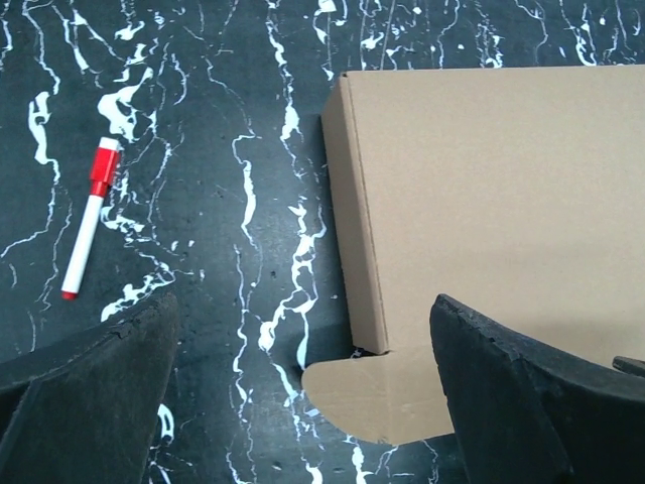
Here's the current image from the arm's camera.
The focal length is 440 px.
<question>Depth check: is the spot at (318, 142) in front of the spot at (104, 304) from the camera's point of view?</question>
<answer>no</answer>
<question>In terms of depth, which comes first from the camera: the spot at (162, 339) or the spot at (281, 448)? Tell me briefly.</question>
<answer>The spot at (162, 339) is closer.</answer>
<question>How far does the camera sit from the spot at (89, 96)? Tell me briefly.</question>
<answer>30.7 cm.</answer>
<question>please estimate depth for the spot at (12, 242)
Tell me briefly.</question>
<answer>I'd say 28.4 cm.</answer>
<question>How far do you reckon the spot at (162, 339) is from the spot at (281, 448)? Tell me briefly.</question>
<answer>approx 21.1 cm</answer>
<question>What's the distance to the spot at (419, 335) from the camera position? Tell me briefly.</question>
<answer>I'd estimate 27.1 cm.</answer>
